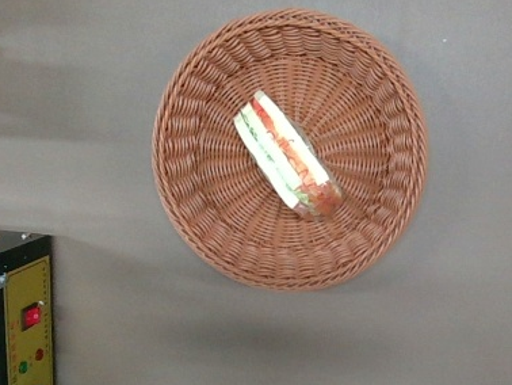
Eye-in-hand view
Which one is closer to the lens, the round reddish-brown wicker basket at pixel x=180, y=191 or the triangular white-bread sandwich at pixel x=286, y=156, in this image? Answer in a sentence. Measured from the camera, the closer of the round reddish-brown wicker basket at pixel x=180, y=191 and the triangular white-bread sandwich at pixel x=286, y=156 is the triangular white-bread sandwich.
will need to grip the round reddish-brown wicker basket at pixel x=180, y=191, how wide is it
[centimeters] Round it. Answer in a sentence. The width across the round reddish-brown wicker basket at pixel x=180, y=191 works out to 29 cm.
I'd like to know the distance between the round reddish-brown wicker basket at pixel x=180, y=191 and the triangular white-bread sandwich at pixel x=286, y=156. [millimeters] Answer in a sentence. Taking depth into account, the round reddish-brown wicker basket at pixel x=180, y=191 and the triangular white-bread sandwich at pixel x=286, y=156 are 146 mm apart.
